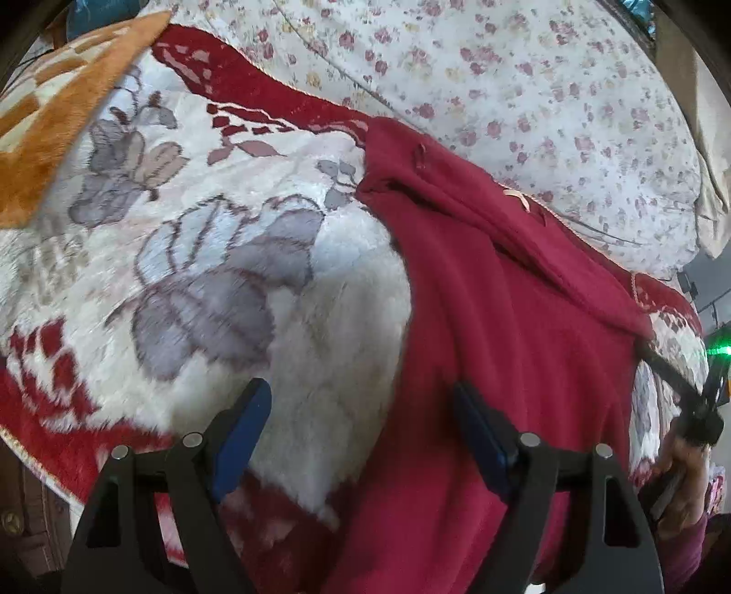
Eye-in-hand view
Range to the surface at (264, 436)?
approximately 11.5 centimeters
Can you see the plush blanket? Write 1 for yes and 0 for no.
1
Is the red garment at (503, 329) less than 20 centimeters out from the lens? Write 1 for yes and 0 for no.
1
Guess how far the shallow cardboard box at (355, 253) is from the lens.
I don't see the shallow cardboard box anywhere in the frame.
